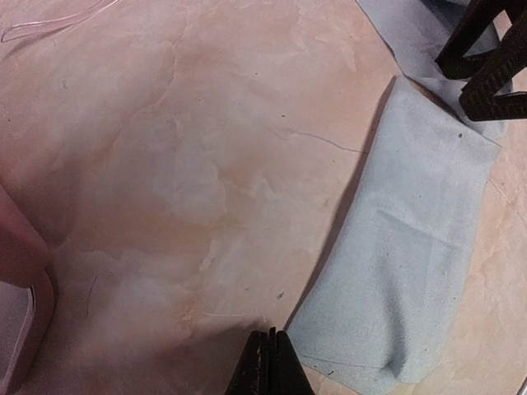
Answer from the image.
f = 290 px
How far in the gripper's pointing direction does the light-blue cloth at (372, 324) lie beyond the fingertips?
6 mm

Sideways adjustment for the light-blue cloth at (372, 324)?
Right: 41 mm

